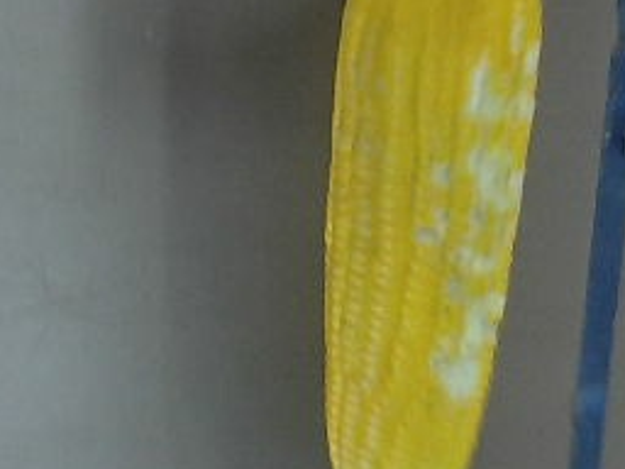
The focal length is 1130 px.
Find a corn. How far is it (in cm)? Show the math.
Location: (438, 42)
Endpoints: (329, 258), (506, 275)
Apparent size = sqrt((506 - 329)^2 + (275 - 258)^2) = 178 px
Real size ≈ 4.6 cm
Distance = focal length * real size / apparent size = 1130 * 4.6 / 178 = 29.2 cm
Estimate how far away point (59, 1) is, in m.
0.315
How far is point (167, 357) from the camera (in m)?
0.341
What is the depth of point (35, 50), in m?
0.318
